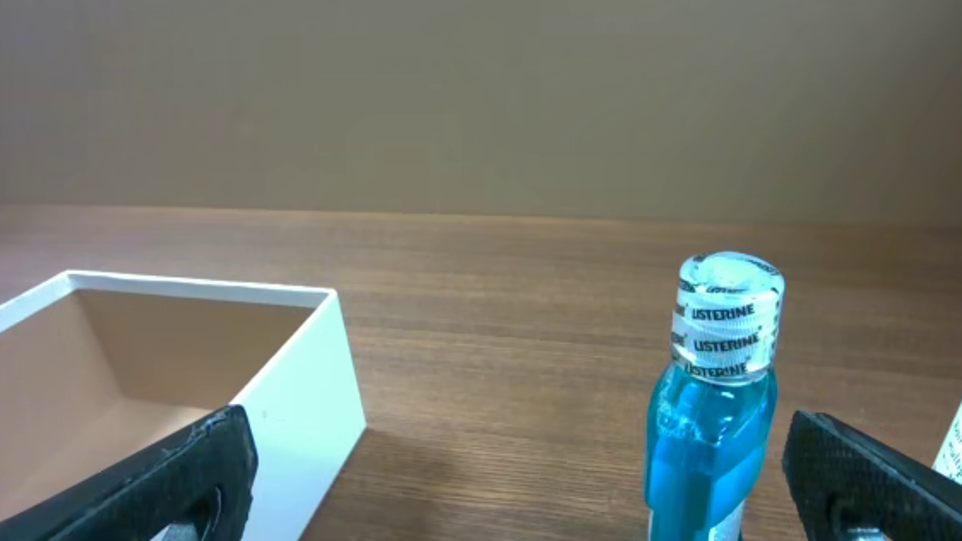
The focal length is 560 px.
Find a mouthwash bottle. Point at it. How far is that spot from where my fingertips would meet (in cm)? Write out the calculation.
Where the fingertips would meet: pixel (532, 435), depth ≈ 9.5 cm
Mouthwash bottle: pixel (716, 392), depth ≈ 16.6 cm
Forward = object depth − fingertip depth = 16.6 − 9.5 = 7.1 cm
Right of the fingertips ≈ 5.5 cm
Down from the fingertips ≈ 1.4 cm
Distance = √(forward² + right² + down²) = √(7.1² + 5.5² + 1.4²) = 9.1 cm
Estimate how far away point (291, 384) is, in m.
0.269
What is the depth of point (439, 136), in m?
0.611
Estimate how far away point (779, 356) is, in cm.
40.1
